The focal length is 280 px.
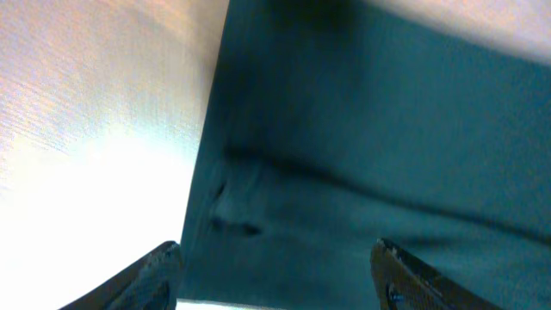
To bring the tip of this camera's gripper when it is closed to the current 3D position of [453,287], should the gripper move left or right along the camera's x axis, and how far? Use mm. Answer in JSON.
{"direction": "right", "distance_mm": 42}

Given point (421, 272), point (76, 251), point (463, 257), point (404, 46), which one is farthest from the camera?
point (463, 257)

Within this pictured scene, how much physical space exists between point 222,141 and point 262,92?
0.157 ft

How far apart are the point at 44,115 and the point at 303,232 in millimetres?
205

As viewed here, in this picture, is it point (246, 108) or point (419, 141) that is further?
point (419, 141)

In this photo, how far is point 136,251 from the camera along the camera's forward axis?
0.206m

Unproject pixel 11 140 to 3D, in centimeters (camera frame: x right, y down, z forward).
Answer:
(-17.3, -1.0, 17.9)

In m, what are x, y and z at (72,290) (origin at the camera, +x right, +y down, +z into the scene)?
(-0.148, 0.097, 0.199)

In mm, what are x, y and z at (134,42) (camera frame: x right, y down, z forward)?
(-98, -77, 189)

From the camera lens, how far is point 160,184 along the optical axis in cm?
20.4

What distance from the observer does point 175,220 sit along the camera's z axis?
210 millimetres

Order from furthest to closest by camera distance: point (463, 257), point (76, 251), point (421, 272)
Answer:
point (463, 257)
point (76, 251)
point (421, 272)

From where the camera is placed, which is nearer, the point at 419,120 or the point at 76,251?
the point at 76,251

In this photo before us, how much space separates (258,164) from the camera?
0.720ft

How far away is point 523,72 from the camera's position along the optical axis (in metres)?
0.271

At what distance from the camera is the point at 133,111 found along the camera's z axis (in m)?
0.194

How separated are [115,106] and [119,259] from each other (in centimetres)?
11.1

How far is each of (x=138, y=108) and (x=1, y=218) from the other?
113 millimetres

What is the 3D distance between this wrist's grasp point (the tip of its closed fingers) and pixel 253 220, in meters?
0.131

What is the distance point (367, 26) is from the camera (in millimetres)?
227

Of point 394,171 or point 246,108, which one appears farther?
point 394,171

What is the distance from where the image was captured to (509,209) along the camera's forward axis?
0.288 m

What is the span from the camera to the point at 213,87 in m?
0.205

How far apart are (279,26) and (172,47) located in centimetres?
8.0

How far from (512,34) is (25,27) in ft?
1.289

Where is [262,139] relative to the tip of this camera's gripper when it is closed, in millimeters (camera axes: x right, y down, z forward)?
(-11, -46, 123)

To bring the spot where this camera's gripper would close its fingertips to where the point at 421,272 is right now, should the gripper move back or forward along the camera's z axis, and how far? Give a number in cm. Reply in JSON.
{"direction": "back", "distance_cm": 2.4}
